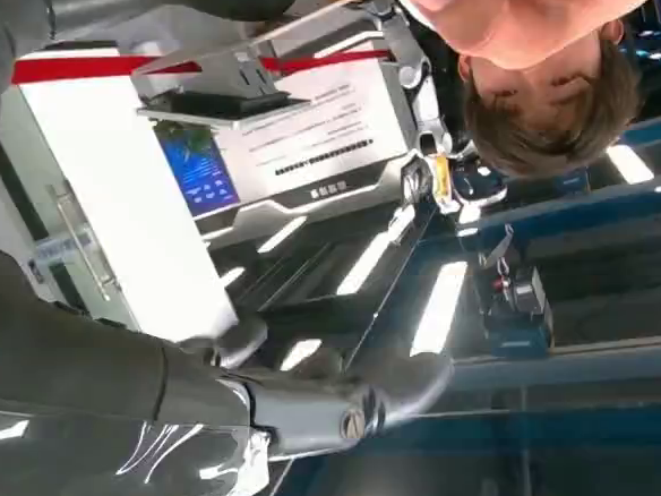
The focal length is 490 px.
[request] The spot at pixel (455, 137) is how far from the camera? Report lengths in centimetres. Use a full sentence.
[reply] Looking through the camera, the spot at pixel (455, 137) is about 196.6 cm away.
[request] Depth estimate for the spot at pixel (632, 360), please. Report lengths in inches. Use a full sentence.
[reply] The spot at pixel (632, 360) sits 89.3 in from the camera.
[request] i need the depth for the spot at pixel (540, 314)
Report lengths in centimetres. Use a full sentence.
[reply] In camera coordinates, the spot at pixel (540, 314) has a depth of 223.3 cm.
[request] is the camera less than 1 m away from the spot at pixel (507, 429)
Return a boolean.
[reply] false
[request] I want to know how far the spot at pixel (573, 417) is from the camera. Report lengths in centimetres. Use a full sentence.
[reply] From the viewpoint of this photo, the spot at pixel (573, 417) is 221.5 cm away.
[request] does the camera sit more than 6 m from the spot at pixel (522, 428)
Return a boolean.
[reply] false
